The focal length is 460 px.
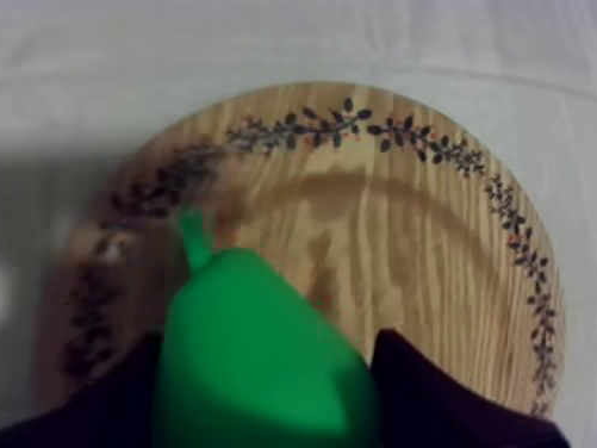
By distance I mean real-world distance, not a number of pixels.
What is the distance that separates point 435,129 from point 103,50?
0.194 metres

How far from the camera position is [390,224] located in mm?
253

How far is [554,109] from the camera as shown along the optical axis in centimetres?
31.5

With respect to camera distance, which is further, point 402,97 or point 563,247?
point 563,247

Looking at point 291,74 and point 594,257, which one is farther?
point 594,257

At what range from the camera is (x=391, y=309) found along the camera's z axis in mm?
251

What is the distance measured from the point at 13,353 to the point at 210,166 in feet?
0.463

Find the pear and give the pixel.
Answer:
(259, 365)

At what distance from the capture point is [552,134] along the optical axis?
311 mm

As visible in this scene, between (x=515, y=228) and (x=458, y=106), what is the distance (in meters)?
0.087

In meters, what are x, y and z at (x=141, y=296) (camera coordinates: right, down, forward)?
(-0.075, 0.035, 0.212)

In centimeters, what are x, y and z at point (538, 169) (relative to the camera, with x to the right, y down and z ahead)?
(17.5, -3.9, 30.2)

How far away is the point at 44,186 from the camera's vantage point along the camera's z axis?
0.208 m

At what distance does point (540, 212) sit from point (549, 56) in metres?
0.134

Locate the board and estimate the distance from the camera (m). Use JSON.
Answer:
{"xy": [420, 238], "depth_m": 0.257}

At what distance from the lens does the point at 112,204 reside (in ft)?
0.693

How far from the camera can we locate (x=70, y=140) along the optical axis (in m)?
0.214

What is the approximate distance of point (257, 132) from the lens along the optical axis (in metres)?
0.232

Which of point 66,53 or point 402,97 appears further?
point 402,97
